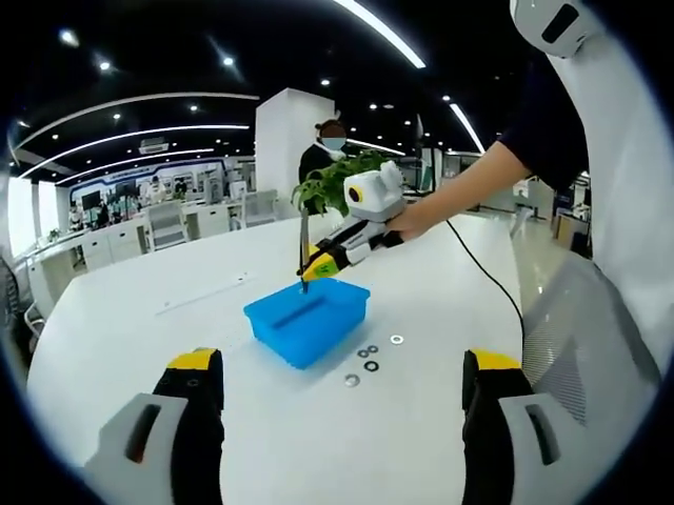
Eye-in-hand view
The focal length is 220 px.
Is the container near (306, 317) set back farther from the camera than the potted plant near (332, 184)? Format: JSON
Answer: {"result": false}
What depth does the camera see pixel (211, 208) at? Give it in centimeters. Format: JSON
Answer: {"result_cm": 230.9}
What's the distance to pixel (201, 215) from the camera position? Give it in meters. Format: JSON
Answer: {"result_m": 2.232}
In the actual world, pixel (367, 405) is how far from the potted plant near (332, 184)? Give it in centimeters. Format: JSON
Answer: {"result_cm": 68.1}
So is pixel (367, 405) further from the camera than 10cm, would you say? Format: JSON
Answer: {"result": true}
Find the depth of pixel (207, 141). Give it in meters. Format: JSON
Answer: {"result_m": 4.592}
